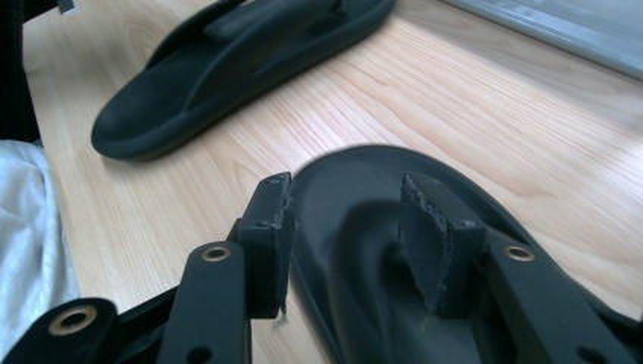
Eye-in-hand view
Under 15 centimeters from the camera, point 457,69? no
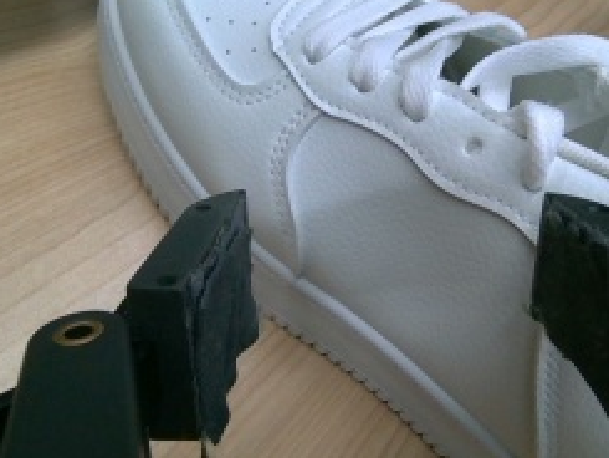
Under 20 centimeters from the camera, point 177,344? yes
